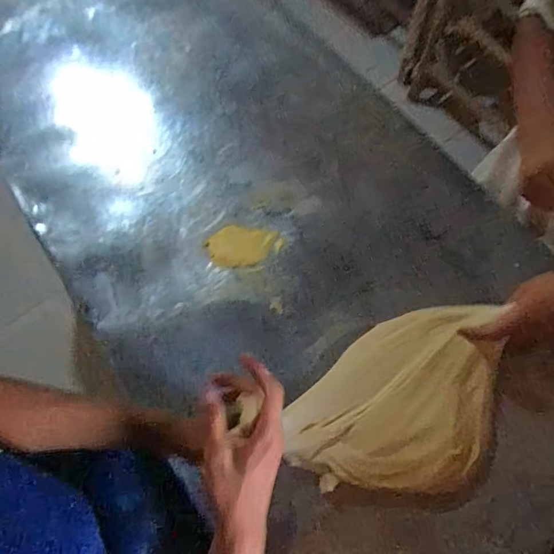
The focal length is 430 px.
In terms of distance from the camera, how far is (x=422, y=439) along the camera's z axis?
0.523 m

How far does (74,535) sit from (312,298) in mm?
401

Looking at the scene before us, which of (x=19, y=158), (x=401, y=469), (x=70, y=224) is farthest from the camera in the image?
(x=19, y=158)

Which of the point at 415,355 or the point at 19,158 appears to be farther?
the point at 19,158

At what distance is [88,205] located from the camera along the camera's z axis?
0.745 metres

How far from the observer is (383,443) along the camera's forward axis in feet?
1.732

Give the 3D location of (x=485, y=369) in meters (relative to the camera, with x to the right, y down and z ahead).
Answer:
(0.276, 0.122, 0.570)

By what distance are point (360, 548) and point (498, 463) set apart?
0.204m

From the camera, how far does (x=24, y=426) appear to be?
440mm

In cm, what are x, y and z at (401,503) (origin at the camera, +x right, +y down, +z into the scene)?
(15.3, 27.8, 52.9)

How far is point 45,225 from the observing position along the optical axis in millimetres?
699

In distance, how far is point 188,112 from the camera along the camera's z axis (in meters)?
0.807

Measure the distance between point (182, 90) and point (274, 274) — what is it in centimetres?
46.4

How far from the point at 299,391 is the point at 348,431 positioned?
84mm

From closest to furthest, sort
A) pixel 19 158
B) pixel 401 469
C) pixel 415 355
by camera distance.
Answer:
pixel 401 469, pixel 415 355, pixel 19 158

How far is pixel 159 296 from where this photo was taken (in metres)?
0.644

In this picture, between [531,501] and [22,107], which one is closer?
[531,501]

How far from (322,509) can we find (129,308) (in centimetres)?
38.1

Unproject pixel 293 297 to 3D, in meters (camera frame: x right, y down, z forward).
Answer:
(0.025, 0.030, 0.637)

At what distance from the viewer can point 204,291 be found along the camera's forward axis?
0.643 meters

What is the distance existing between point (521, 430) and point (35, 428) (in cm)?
58.0

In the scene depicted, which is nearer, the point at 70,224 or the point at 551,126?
the point at 551,126

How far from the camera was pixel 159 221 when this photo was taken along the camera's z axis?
27.85 inches
